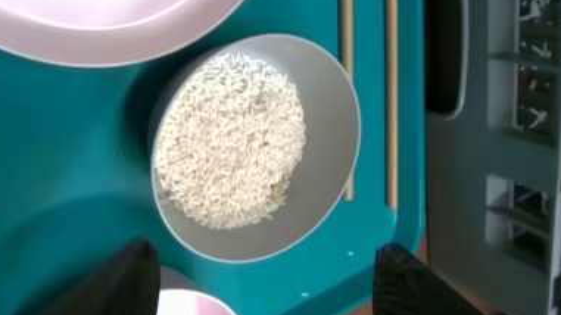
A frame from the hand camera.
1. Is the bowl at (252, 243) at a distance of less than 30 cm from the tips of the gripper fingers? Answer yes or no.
Yes
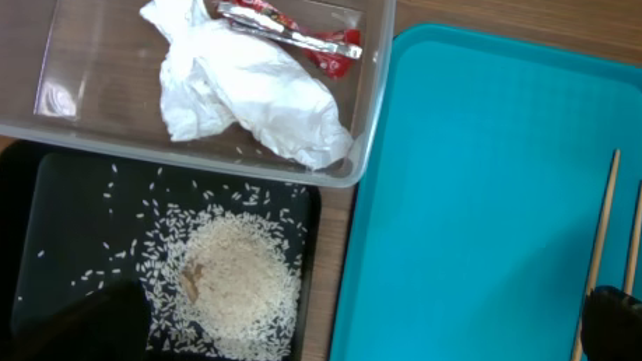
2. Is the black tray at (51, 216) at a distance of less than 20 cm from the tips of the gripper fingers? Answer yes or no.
No
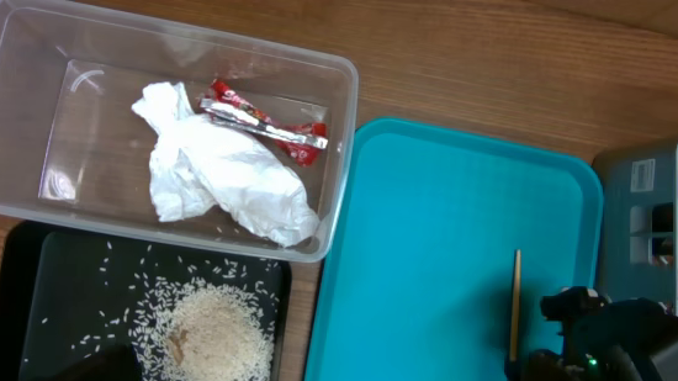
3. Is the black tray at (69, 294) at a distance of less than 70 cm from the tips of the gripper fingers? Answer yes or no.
Yes
